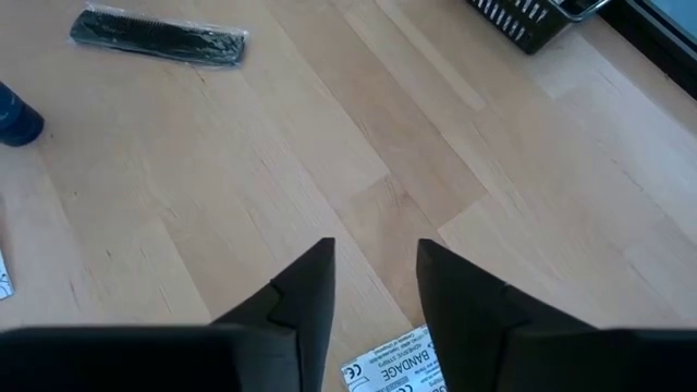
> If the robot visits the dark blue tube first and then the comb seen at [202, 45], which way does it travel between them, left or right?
right
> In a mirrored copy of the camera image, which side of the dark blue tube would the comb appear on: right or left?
left
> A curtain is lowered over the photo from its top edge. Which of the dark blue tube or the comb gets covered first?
the comb
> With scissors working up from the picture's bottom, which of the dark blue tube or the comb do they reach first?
the dark blue tube
